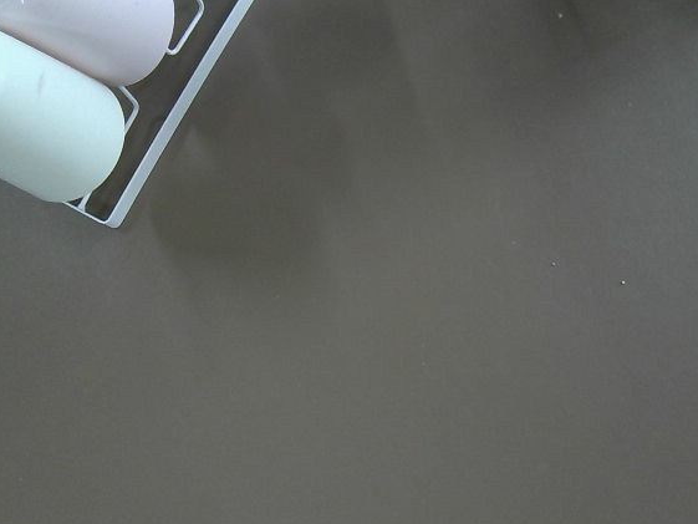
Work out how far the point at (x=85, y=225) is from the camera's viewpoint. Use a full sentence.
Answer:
The range from the camera to the point at (x=85, y=225) is 41.1 cm.
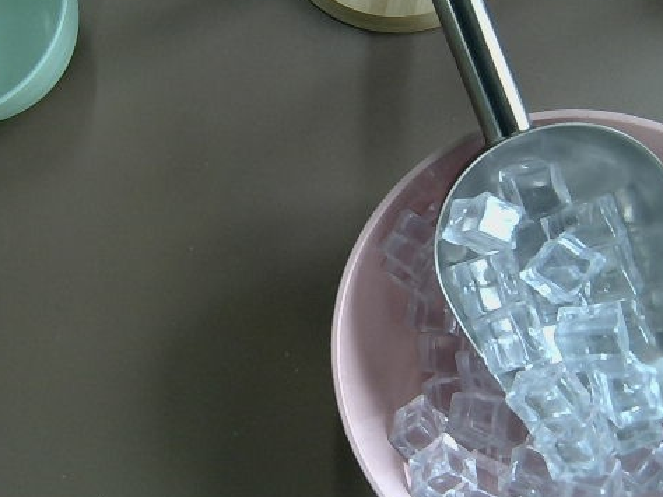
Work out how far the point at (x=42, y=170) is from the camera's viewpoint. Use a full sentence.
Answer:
The range from the camera to the point at (x=42, y=170) is 38.9 cm.
